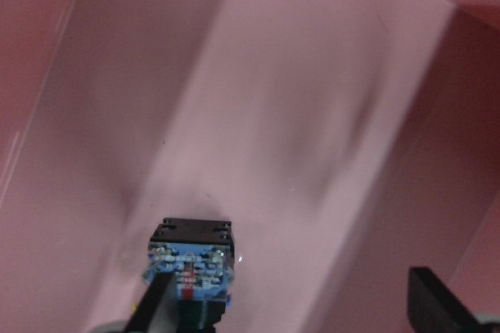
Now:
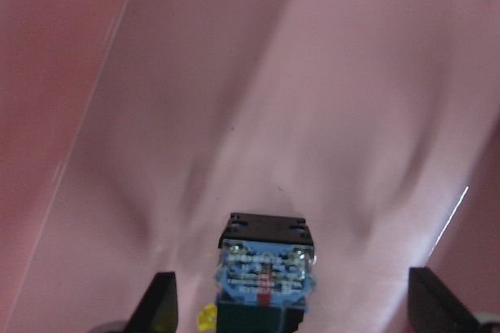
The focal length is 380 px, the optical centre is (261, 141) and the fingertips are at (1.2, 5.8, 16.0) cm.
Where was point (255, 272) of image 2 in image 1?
[178, 270]
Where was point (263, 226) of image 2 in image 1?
[189, 229]
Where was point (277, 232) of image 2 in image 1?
[201, 234]
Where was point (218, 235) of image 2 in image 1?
[149, 238]
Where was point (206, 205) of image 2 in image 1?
[141, 212]
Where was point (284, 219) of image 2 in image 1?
[211, 223]
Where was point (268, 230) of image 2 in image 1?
[192, 232]
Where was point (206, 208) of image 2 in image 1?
[141, 214]
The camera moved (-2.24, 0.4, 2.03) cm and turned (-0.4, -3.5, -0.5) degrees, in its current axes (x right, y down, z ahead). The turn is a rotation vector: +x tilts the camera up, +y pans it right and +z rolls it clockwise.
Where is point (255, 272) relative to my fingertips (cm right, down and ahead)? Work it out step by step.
Match in image 1: (178, 270)
Lens distortion: small
With the camera's turn undone = (178, 270) rotated by (0.4, 3.5, 0.5) degrees = (201, 265)
Shift in x = 201 − 255 = -54 px
Pixels from centre = 201 − 261 = -60 px
Depth = (focal length × move right − pixels from centre × move ahead) ÷ shift = (380 × (-2.24) − (-60) × 2.03) ÷ (-54) = (-851.2 − (-121.8)) ÷ (-54) = -729.4 ÷ (-54) = 13.5 cm
Right of the camera = (x − centre x) × depth ÷ focal length = (255 − 261) × 13.5 ÷ 380 = -0.2 cm
Down from the camera = (y − centre y) × depth ÷ focal length = (272 − 141) × 13.5 ÷ 380 = 4.7 cm
Offset = (right, down, depth) − fingertips = (-0.2, 4.7, 13.5) − (1.2, 5.8, 16.0) = (-1.4, -1.1, -2.5) cm
Would the fingertips close on that exact spot? maybe
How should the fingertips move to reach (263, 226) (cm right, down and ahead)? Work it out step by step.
Match in image 1: (189, 229)
Lens distortion: small
With the camera's turn undone = (189, 229) rotated by (0.4, 3.5, 0.5) degrees = (212, 225)
Shift in x = 212 − 263 = -51 px
Pixels from centre = 212 − 261 = -49 px
Depth = (focal length × move right − pixels from centre × move ahead) ÷ shift = (380 × (-2.24) − (-49) × 2.03) ÷ (-51) = (-851.2 − (-99.47)) ÷ (-51) = -751.73 ÷ (-51) = 14.7 cm
Right of the camera = (x − centre x) × depth ÷ focal length = (263 − 261) × 14.7 ÷ 380 = 0.1 cm
Down from the camera = (y − centre y) × depth ÷ focal length = (226 − 141) × 14.7 ÷ 380 = 3.3 cm
Offset = (right, down, depth) − fingertips = (0.1, 3.3, 14.7) − (1.2, 5.8, 16.0) = (-1.1, -2.5, -1.3) cm
Would the fingertips close on that exact spot? no
